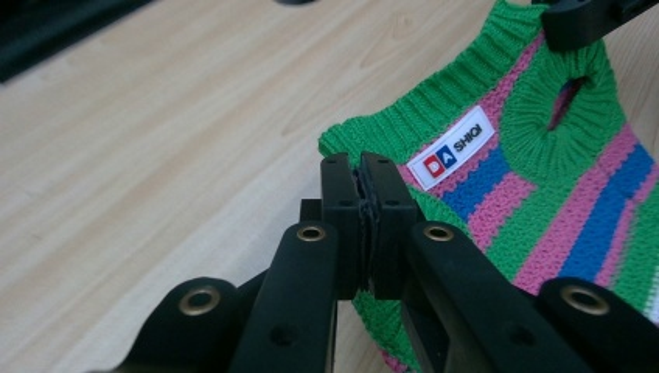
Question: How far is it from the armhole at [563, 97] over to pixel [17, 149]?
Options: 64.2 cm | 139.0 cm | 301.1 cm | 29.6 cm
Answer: 29.6 cm

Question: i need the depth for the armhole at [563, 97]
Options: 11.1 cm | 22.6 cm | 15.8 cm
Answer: 15.8 cm

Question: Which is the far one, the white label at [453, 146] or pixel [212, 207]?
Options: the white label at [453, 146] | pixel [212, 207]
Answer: pixel [212, 207]

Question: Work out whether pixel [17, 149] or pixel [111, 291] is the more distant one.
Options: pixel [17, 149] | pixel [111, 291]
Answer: pixel [17, 149]

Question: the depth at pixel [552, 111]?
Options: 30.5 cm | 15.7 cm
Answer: 15.7 cm

